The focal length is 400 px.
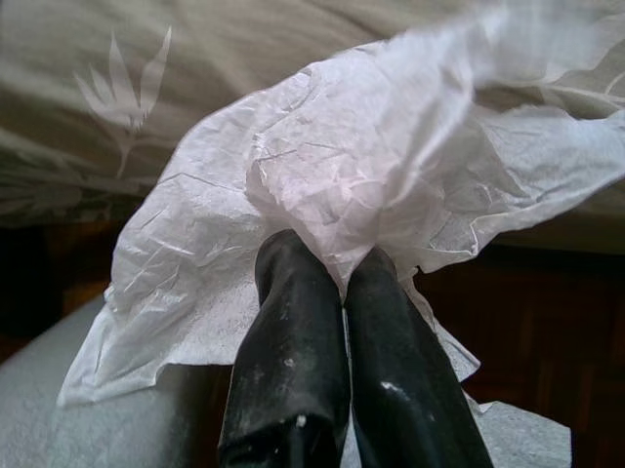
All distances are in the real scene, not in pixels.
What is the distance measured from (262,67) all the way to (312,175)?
0.499ft

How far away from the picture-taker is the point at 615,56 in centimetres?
22.9

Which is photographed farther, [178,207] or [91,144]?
[91,144]

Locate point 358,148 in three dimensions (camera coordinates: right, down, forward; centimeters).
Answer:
(1.0, -1.8, 8.7)

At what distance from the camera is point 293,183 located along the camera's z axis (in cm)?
8.5

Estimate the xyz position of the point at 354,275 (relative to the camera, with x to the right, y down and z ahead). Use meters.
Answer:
(0.008, 0.008, 0.071)

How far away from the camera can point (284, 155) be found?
9.5cm

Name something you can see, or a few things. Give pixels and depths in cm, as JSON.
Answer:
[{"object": "crumpled white tissue", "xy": [322, 146], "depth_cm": 9.1}]

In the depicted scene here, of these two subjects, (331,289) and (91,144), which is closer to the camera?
(331,289)

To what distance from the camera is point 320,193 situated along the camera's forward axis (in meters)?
0.079

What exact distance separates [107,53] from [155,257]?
0.463ft

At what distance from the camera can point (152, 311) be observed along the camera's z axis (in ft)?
0.454

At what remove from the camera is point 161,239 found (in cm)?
12.3

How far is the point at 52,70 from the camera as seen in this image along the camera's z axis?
0.675ft

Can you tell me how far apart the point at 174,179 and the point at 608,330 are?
96.8 cm

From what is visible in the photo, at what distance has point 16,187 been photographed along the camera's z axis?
0.828 ft

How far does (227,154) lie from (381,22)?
0.483ft

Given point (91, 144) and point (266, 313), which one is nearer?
point (266, 313)
